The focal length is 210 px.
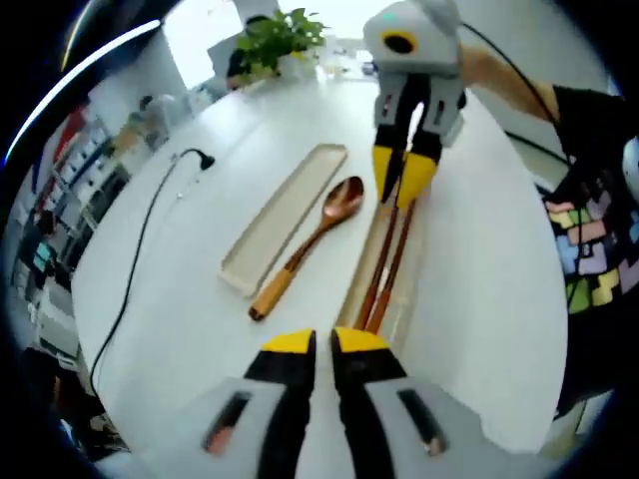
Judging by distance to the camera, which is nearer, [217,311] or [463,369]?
[463,369]

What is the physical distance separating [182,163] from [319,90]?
1.518 ft

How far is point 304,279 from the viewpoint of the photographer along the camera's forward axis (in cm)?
18.7

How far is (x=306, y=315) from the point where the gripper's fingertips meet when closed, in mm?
47

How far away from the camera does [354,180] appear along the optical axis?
0.757ft

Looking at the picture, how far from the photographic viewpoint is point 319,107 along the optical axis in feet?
1.434

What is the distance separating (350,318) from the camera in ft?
0.518

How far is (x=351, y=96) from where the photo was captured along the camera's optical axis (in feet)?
1.509

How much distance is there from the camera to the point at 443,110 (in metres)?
0.125

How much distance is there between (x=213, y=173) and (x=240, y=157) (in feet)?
0.199

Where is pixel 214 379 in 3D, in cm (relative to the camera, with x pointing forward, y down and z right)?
(13.8, 13.1, -10.2)

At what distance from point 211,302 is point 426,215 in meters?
0.246

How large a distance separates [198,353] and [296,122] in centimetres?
44.3

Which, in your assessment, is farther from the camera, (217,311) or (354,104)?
(354,104)

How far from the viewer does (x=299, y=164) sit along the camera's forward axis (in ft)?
0.931

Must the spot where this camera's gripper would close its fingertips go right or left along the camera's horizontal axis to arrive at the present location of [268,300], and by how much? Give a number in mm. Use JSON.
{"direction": "left", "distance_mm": 48}

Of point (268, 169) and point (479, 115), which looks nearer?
point (268, 169)

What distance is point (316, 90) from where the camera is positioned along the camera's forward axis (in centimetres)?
55.0

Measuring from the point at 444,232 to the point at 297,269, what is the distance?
0.501 feet

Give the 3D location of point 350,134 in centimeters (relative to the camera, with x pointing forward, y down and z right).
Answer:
(32.5, -17.6, 4.4)

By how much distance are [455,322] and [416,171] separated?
12.7 centimetres

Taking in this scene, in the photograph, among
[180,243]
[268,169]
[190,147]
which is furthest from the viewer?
[190,147]

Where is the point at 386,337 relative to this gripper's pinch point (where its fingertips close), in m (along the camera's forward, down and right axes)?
(0.019, 0.027, 0.050)

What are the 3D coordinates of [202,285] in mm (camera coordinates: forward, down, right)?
(201, 55, -138)

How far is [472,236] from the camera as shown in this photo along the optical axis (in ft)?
0.585

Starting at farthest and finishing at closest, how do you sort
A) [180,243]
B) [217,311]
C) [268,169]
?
[268,169] > [180,243] > [217,311]

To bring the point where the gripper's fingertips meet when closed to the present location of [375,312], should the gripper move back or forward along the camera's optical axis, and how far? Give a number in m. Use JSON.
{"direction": "forward", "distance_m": 0.027}
